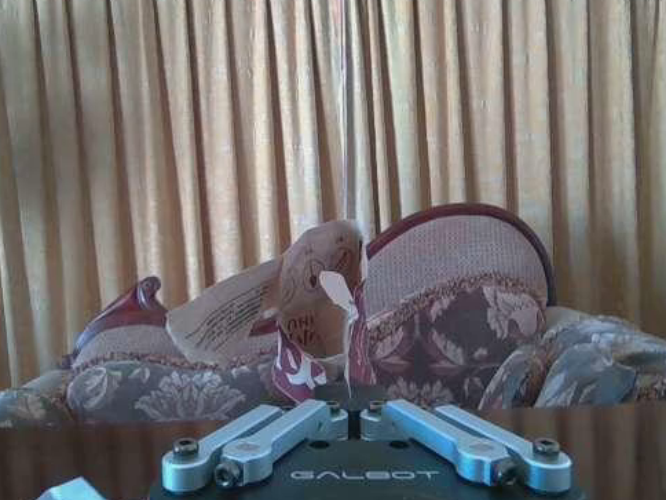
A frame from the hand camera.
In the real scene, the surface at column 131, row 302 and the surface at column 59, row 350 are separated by 0.86m, point to point.
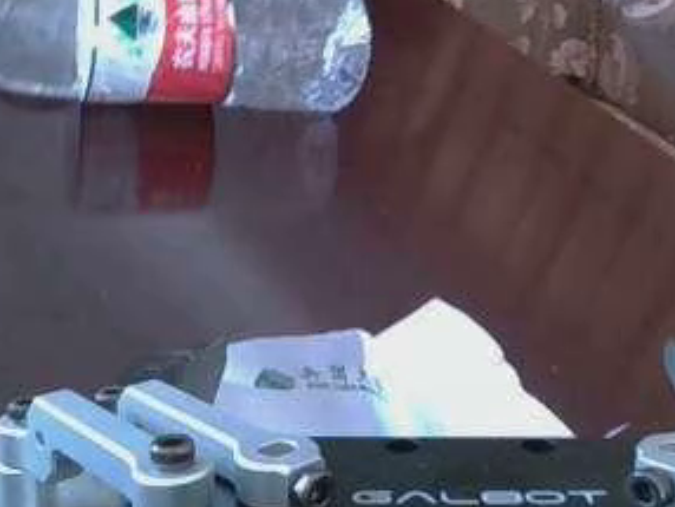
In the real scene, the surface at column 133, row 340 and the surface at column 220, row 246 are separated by 0.06m, point to point.
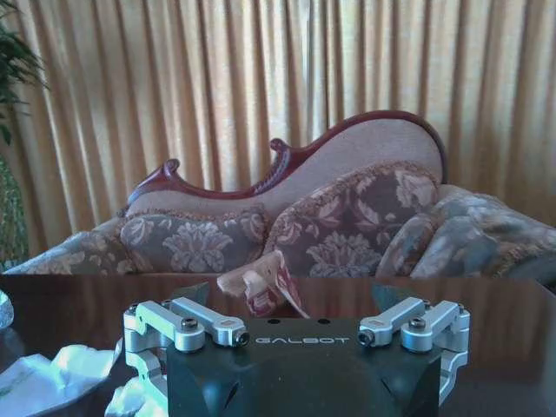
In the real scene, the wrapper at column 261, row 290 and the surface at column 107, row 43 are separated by 2.36m, point to point.
